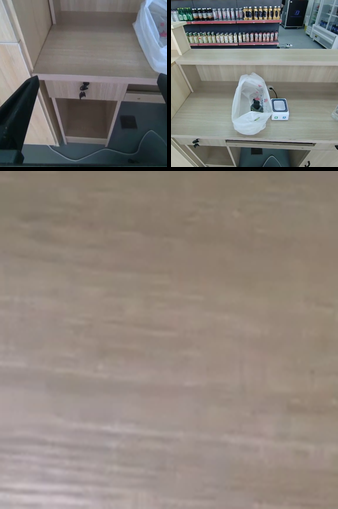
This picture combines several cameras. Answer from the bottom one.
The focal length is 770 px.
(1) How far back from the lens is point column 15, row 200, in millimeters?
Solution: 322 mm.
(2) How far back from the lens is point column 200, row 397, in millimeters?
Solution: 302 mm.
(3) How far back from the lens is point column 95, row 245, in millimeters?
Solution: 324 mm.
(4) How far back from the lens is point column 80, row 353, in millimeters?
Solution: 299 mm.
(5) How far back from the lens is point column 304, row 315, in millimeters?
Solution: 331 mm.
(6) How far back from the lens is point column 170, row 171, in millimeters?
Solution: 351 mm.
